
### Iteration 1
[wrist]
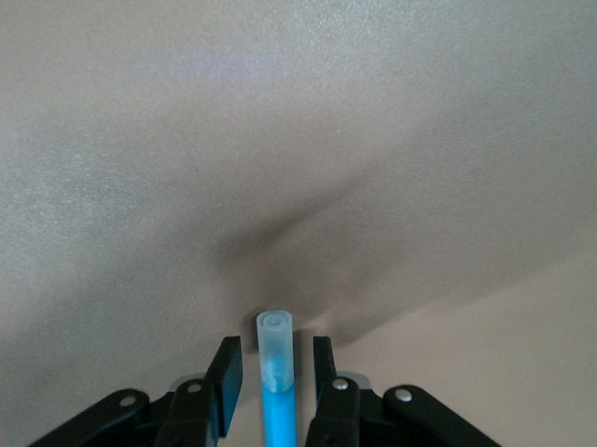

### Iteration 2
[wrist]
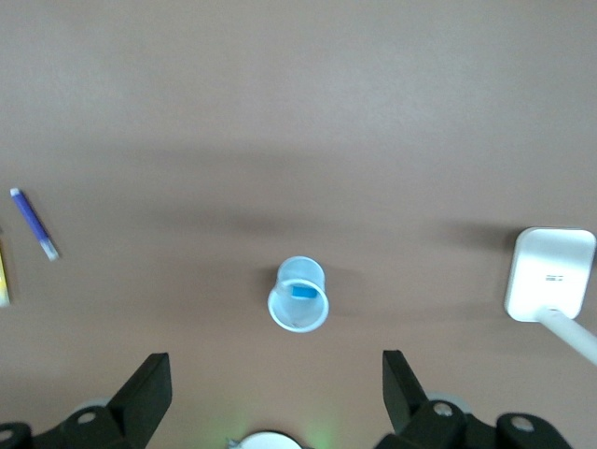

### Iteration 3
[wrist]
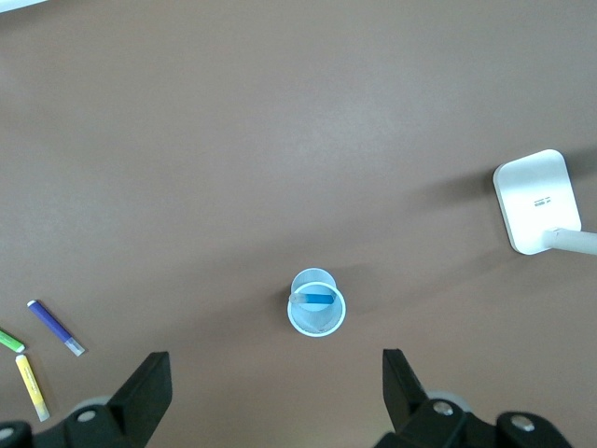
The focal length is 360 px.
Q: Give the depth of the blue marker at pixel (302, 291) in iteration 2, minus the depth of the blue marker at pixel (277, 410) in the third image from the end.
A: 476 mm
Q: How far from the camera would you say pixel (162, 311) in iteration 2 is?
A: roughly 679 mm
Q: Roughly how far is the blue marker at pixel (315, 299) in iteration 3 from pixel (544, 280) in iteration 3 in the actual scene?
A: roughly 423 mm
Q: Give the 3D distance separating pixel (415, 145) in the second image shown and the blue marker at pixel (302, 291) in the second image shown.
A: roughly 307 mm
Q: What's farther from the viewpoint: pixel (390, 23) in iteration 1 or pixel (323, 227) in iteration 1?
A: pixel (323, 227) in iteration 1
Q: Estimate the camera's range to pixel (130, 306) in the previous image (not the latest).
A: roughly 680 mm
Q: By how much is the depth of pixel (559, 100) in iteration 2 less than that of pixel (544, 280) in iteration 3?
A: 113 mm
